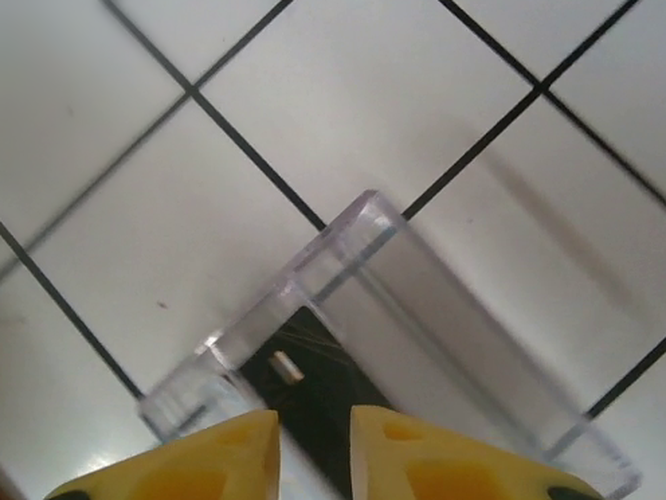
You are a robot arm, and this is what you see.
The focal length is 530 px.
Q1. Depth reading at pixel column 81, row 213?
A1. 21.7 cm

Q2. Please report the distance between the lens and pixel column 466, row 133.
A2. 21.1 cm

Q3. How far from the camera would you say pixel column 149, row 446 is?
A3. 20.8 cm

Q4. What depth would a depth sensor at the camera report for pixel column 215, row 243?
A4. 21.3 cm

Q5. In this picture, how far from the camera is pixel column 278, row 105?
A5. 21.6 cm

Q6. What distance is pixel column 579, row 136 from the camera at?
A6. 20.9 cm

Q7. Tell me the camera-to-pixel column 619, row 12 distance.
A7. 21.2 cm

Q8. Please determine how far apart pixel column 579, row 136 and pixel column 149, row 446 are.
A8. 20.8 cm

